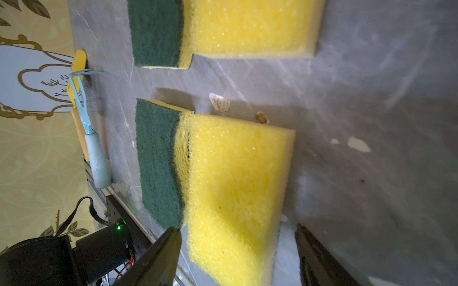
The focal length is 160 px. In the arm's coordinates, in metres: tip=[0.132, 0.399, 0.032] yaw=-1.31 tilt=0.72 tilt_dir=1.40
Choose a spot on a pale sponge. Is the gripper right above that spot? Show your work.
Pale sponge: pixel (240, 152)
Going straight down, the gripper lands at: (239, 230)
Gap right in the picture ≈ 0.001 m
Gap up in the picture ≈ 0.046 m
Picture right, in the arm's axes = (cos(yaw), sin(yaw)) = (cos(-1.31), sin(-1.31)) = (0.258, -0.966)
Picture up, in the arm's axes = (-sin(yaw), cos(yaw)) = (0.966, 0.258)
Move = gap right · picture right + gap up · picture up = 0.001 · (0.258, -0.966) + 0.046 · (0.966, 0.258) = (0.045, 0.011) m
Target = tip + move = (0.132, 0.399) + (0.045, 0.011) = (0.177, 0.410) m
Distance to move = √(0.045² + 0.011²) = 0.046 m
Lined up (within 0.02 m)? 0.046 ≥ 0.02, so no
